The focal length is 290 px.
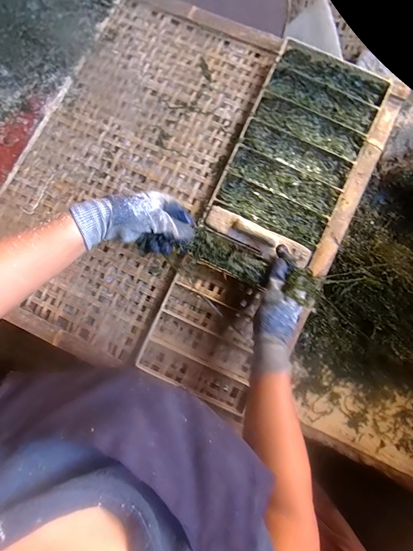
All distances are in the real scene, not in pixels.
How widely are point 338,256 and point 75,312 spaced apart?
2.060 feet

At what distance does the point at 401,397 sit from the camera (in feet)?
2.110

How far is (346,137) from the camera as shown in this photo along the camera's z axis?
0.580m

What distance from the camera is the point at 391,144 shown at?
84.6 cm

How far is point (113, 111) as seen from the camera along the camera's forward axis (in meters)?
0.629

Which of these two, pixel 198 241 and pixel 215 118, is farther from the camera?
pixel 215 118

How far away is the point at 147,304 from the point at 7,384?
348 millimetres

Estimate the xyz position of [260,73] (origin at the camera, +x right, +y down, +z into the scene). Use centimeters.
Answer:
(11.7, -43.7, 62.7)

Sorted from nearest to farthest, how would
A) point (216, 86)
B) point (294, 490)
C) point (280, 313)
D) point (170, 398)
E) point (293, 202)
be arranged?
point (170, 398) → point (294, 490) → point (280, 313) → point (293, 202) → point (216, 86)

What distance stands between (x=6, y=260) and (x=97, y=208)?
0.123 metres

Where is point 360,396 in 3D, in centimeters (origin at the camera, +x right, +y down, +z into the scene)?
(34.0, 26.8, 63.8)

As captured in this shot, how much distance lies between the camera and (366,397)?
0.638 metres

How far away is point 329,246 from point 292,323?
21.1 centimetres

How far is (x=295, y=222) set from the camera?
0.569 meters

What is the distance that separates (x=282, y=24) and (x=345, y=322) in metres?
0.820

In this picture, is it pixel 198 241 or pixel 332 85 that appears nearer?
pixel 198 241

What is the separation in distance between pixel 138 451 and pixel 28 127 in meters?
0.696

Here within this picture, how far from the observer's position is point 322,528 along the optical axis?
66.1 centimetres

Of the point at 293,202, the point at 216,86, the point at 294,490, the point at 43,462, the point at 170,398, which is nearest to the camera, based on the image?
the point at 43,462

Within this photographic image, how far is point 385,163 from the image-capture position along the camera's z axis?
2.748 feet

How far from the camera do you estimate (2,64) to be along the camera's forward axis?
62.1 cm

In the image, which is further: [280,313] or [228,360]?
[228,360]

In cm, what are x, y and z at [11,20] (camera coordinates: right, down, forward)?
(-39.3, -51.4, 58.3)
